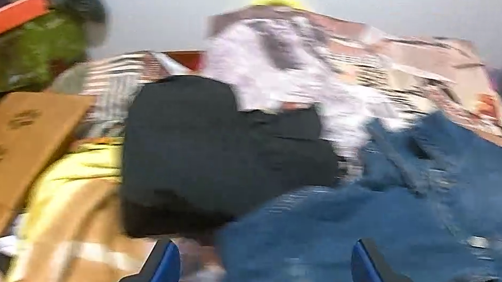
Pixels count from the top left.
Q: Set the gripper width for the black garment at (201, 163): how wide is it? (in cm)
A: approx. 25.8 cm
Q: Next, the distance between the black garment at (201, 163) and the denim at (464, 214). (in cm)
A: approx. 30.3 cm
